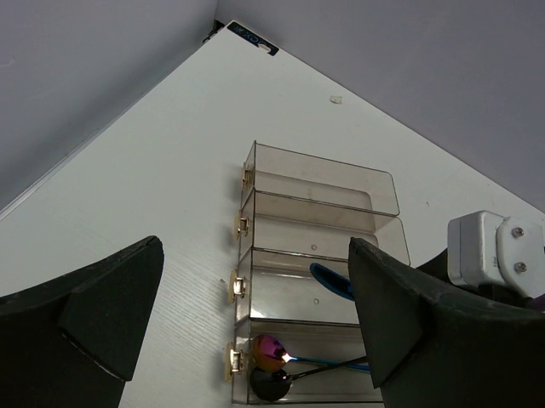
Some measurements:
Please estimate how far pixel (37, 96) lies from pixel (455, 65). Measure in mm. They're about 633 mm apart.
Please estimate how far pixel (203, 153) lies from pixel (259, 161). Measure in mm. They're about 85 mm apart.
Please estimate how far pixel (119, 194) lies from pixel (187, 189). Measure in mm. They're about 88 mm apart.
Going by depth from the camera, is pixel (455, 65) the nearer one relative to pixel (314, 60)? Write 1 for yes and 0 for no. 1
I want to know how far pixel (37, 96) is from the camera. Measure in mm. It's about 386 mm away.
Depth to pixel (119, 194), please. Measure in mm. I'd estimate 433 mm.
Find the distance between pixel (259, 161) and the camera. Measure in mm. 503 mm from the camera.
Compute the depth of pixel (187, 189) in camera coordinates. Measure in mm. Approximately 468 mm.
